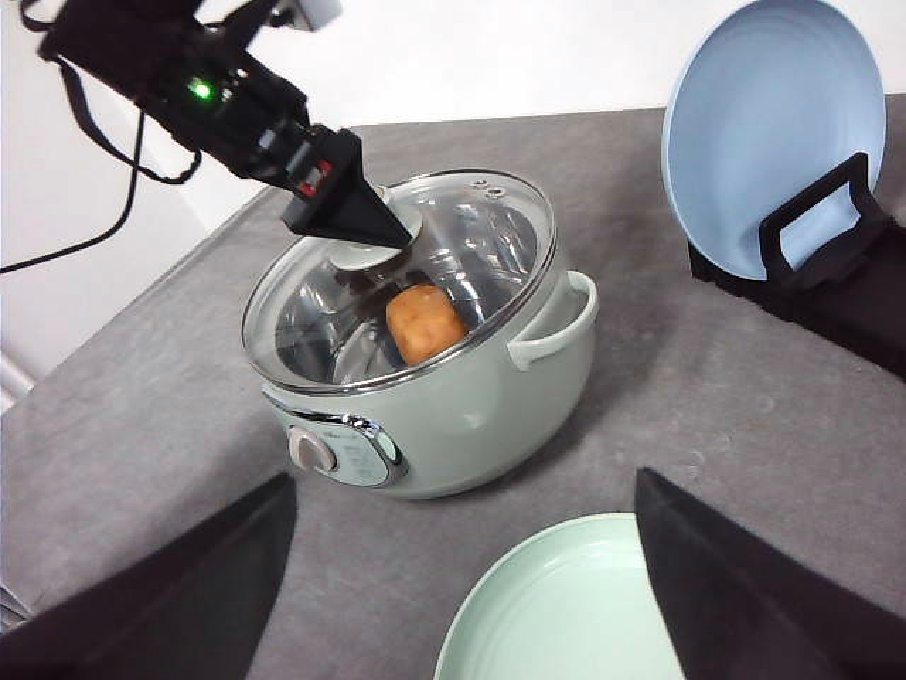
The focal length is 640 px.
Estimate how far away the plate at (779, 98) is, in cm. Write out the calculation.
Physical size ≈ 19.3 cm
Edge pixels: (674, 209), (867, 46)
Apparent size = √((867 − 674)² + (209 − 46)²) = 253 px
Distance from the camera = focal length × physical size ÷ apparent size = 640 × 19.3 ÷ 253 = 48.8 cm
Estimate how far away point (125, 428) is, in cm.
67.4
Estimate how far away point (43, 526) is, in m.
0.605
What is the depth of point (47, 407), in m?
0.759
